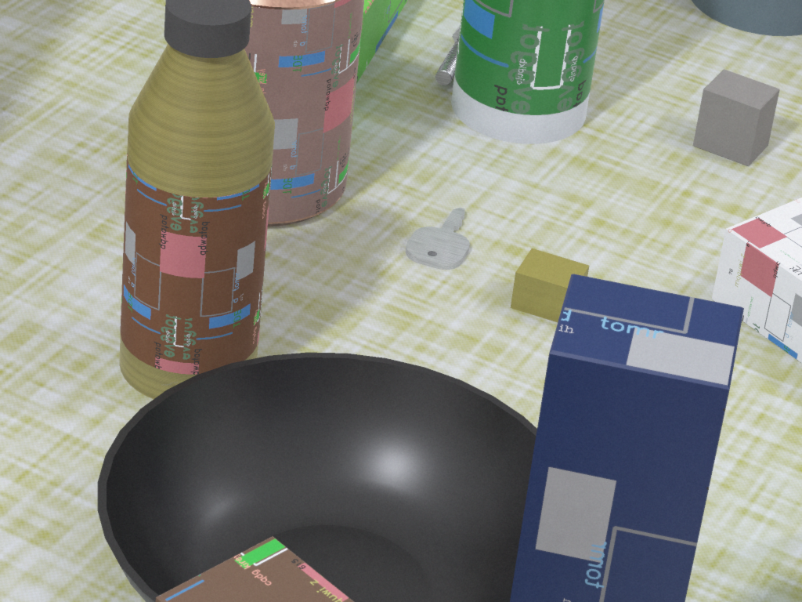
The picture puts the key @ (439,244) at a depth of 106.6 centimetres.
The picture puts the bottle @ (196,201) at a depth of 91.4 centimetres.
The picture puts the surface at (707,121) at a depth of 114.4 centimetres.
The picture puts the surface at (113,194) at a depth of 107.9 centimetres.
